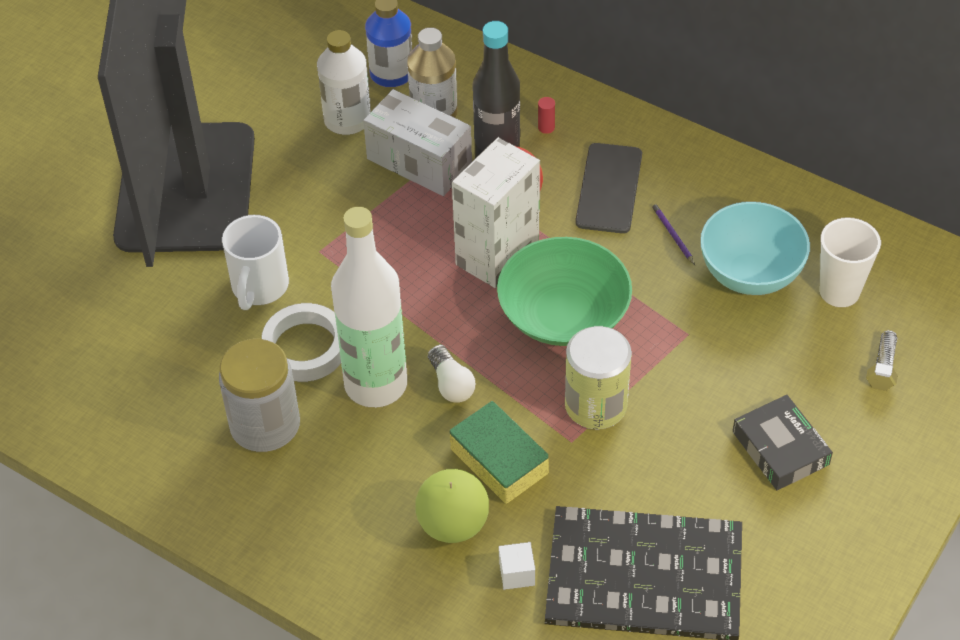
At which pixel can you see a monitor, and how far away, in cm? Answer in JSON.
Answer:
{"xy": [141, 133], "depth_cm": 208.1}

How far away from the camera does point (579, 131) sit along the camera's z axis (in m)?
2.449

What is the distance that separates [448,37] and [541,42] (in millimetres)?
233

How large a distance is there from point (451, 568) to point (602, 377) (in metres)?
0.273

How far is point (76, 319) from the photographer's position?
7.449ft

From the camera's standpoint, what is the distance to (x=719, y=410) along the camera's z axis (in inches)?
85.37

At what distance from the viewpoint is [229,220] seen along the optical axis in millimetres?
2352

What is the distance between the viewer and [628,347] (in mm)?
2092

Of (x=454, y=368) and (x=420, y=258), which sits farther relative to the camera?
(x=420, y=258)

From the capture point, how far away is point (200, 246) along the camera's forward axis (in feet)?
7.634

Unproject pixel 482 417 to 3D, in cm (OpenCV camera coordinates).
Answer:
(0.3, 11.3, 212.2)

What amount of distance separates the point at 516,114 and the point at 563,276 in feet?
0.724

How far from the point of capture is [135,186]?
2039 mm

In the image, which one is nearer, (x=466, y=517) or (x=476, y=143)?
(x=466, y=517)

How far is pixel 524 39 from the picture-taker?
2769 millimetres

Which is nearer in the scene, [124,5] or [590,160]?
[124,5]

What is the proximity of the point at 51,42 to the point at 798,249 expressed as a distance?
1.084 metres

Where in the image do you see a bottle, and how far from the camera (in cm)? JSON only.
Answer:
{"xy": [433, 73], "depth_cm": 238.1}

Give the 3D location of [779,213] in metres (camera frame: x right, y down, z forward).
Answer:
(0.374, -0.133, 2.288)
